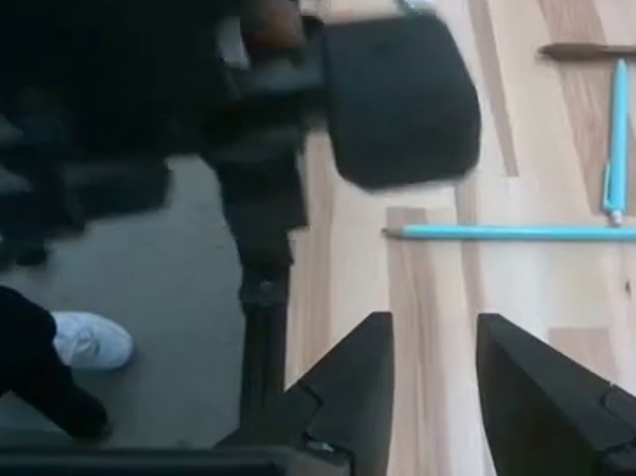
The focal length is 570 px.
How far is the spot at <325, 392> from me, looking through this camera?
approximately 72 millimetres

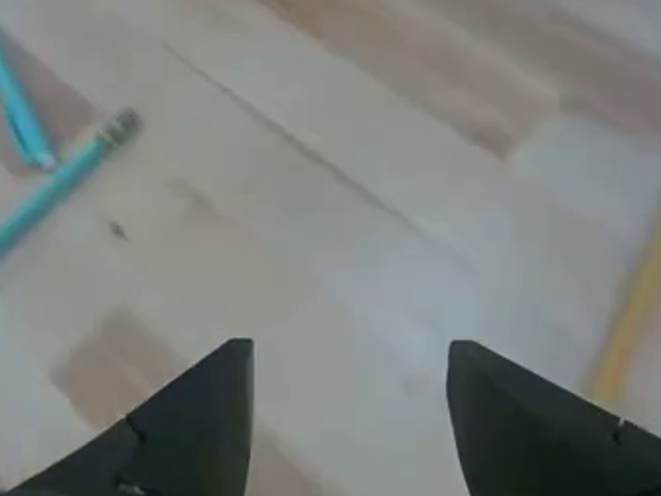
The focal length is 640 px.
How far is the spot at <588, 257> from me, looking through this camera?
approximately 239 millimetres

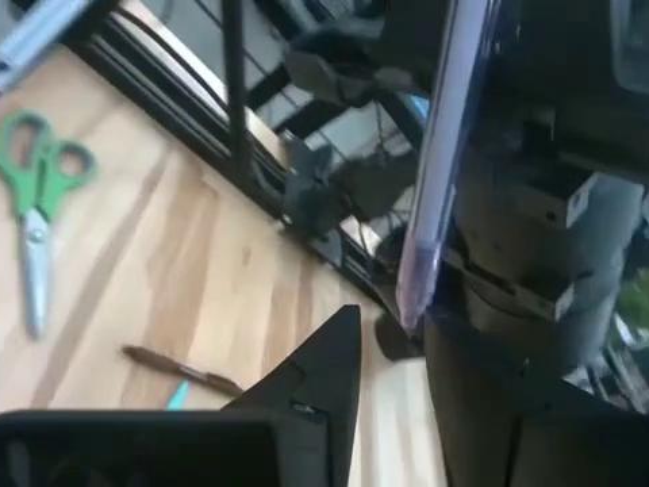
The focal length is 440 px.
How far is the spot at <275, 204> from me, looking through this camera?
approximately 605 millimetres

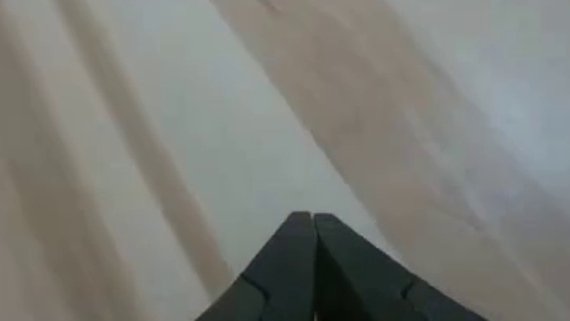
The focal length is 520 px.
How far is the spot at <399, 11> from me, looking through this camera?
approximately 144 millimetres

